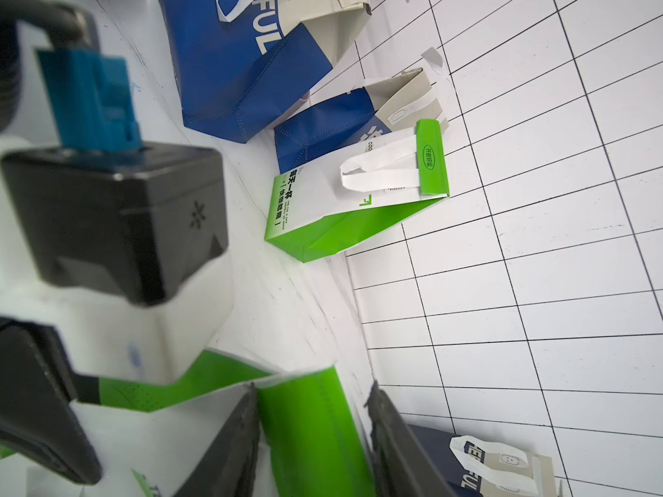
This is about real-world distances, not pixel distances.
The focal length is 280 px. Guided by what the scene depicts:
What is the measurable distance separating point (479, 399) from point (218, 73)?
0.672 meters

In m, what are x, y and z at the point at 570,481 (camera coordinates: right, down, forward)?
(0.400, 0.366, 0.496)

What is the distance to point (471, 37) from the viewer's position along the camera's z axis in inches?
21.12

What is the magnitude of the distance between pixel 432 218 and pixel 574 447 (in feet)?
1.410

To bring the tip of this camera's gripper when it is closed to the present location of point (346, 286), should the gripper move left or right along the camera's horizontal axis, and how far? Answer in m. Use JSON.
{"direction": "right", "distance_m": 0.037}

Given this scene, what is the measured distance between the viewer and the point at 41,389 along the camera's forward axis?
92 mm

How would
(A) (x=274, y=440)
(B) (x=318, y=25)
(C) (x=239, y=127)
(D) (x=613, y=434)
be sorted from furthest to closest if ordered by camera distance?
(D) (x=613, y=434) > (C) (x=239, y=127) > (B) (x=318, y=25) > (A) (x=274, y=440)

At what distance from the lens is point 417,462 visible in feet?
0.214

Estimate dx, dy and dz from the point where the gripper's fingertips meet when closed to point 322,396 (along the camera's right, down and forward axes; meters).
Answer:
(0.003, -0.011, -0.014)

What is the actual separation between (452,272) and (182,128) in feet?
1.732

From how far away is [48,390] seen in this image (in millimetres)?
94

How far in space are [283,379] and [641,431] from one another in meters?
0.646

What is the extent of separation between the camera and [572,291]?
484 mm

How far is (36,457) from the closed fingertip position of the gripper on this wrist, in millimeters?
124

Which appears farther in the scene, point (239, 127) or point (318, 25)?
point (239, 127)

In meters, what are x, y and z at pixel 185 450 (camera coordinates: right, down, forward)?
(-0.061, 0.078, 0.111)

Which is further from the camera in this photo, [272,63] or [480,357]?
[480,357]

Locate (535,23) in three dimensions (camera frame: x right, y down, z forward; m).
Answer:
(0.340, -0.352, 0.491)

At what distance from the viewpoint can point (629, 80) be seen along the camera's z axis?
43.9cm

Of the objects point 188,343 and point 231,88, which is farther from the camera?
point 231,88

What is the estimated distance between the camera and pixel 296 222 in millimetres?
408

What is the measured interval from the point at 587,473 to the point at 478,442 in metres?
0.167

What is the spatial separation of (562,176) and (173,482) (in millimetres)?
612

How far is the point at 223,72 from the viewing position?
0.318 m

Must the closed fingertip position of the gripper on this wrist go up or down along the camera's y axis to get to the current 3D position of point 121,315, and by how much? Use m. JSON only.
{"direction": "up", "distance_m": 0.037}

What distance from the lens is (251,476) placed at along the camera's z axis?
0.079 m

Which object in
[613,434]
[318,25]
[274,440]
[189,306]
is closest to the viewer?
[189,306]
